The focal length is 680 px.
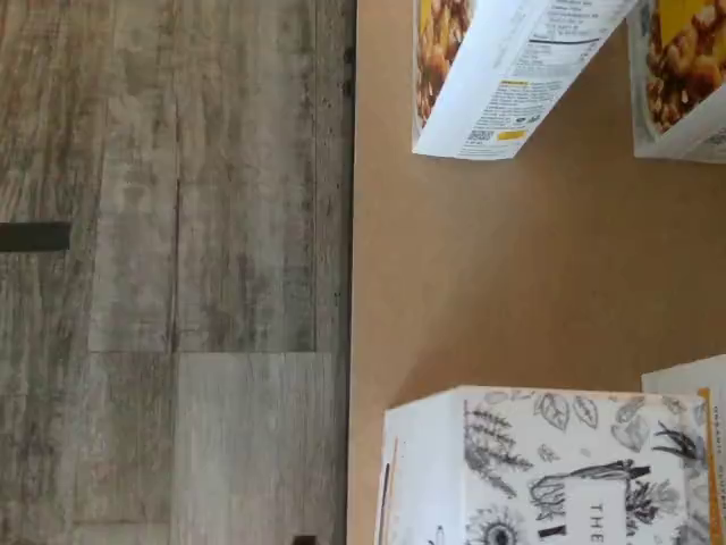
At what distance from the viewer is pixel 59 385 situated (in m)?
0.401

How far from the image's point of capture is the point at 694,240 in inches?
15.10

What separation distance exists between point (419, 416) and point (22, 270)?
29.5 centimetres

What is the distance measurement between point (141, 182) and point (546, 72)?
0.265 metres

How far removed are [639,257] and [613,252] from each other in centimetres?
1.5

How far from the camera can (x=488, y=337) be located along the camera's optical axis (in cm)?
35.8

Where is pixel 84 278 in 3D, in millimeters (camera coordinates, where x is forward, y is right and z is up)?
(416, -174, 4)

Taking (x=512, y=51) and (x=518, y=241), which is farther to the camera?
(x=518, y=241)

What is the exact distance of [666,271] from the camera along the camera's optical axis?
377 millimetres

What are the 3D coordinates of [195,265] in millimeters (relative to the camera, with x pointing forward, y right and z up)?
(426, -110, 12)

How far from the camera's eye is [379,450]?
1.119 ft

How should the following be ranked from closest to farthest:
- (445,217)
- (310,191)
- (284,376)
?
(445,217)
(284,376)
(310,191)

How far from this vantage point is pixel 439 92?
31.0 centimetres

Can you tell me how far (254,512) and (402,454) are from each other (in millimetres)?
171

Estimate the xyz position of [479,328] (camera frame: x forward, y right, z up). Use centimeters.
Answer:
(35.9, 5.6, -2.3)

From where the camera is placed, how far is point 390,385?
13.75 inches

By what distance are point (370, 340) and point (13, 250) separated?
0.230 m

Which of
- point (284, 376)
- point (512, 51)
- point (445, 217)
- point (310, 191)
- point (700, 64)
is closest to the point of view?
point (512, 51)

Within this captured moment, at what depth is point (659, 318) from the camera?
0.371 m

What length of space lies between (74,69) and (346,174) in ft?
0.616

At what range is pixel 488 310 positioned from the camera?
36.2 centimetres

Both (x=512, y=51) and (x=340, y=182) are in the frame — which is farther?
(x=340, y=182)
